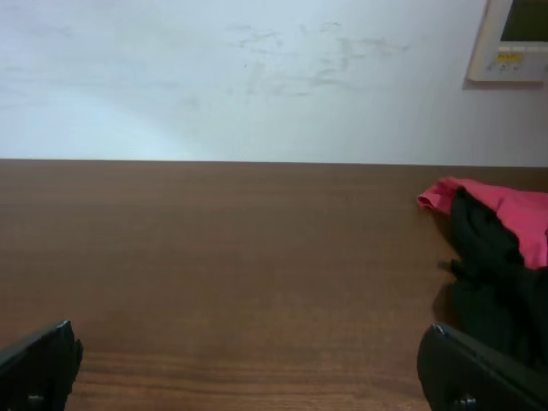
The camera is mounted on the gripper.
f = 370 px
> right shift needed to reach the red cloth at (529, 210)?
yes
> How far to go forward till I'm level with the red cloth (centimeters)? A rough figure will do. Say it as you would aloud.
twenty-nine centimetres
